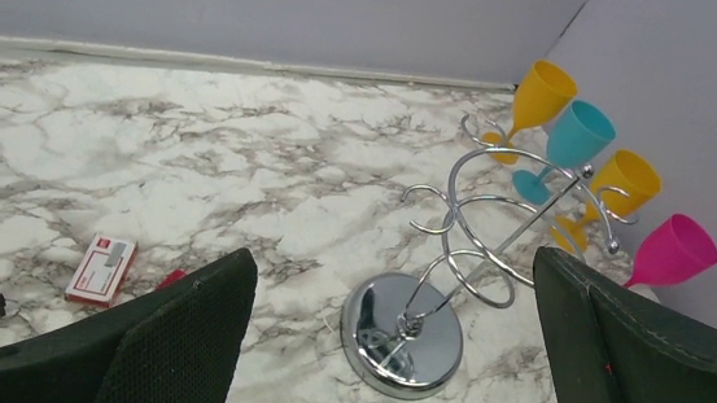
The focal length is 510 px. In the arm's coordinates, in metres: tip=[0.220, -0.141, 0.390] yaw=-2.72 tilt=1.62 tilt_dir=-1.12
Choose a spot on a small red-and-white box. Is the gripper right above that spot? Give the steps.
Small red-and-white box: at (96, 280)
Spot straight below the gripper: below the picture
Offset right in the picture ~ -0.147 m
Offset up in the picture ~ 0.170 m
Picture right, in the arm's axes = (cos(yaw), sin(yaw)) = (cos(-2.72), sin(-2.72)) = (-0.912, -0.409)
Picture up, in the arm's axes = (-sin(yaw), cos(yaw)) = (0.409, -0.912)
Move = offset right * picture right + offset up * picture up = -0.147 * (-0.912, -0.409) + 0.170 * (0.409, -0.912) = (0.204, -0.095) m
Goal = tip + move = (0.220, -0.141) + (0.204, -0.095) = (0.424, -0.236) m
Length of the move = sqrt(0.204**2 + (-0.095)**2) = 0.225 m
Lined up (within 0.02 m)? 0.225 >= 0.02, so no
